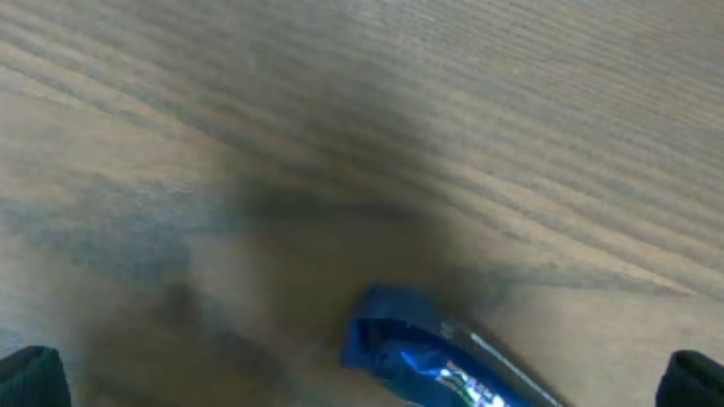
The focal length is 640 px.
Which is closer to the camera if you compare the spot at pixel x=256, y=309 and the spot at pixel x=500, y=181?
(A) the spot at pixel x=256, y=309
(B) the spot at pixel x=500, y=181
A
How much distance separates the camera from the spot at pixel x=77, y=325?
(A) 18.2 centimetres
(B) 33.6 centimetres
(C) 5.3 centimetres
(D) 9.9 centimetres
A
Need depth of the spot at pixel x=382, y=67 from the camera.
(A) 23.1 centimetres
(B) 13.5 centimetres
A
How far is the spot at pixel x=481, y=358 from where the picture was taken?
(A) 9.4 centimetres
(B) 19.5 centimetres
B
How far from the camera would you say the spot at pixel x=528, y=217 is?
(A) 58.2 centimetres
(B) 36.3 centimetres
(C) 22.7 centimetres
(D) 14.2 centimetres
C
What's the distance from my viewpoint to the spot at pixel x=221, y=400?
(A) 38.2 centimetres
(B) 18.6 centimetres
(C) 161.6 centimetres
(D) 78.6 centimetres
B
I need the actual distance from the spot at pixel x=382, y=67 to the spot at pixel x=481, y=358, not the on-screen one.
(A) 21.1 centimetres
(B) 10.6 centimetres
B
